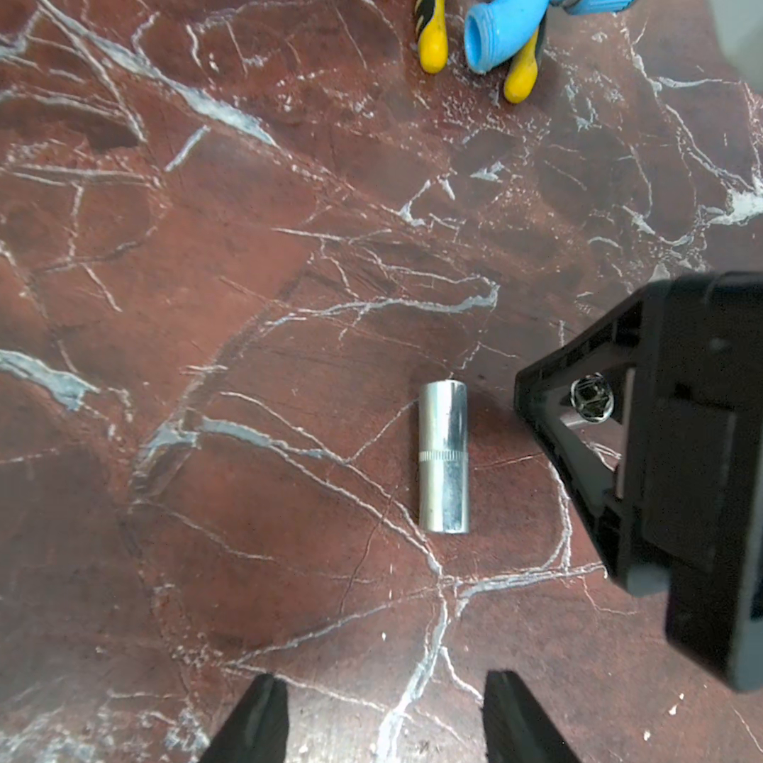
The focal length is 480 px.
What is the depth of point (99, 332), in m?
0.14
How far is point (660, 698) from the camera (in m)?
0.19
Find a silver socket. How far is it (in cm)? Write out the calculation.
Pixel: (444, 469)
Opposite edges: (443, 380), (443, 532)
Size in pixels = 532 - 380 = 152 px
Physical size ≈ 4.7 cm
Depth = focal length · physical size / size in pixels = 480 · 4.7 / 152 = 14.8 cm
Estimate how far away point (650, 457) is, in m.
0.10
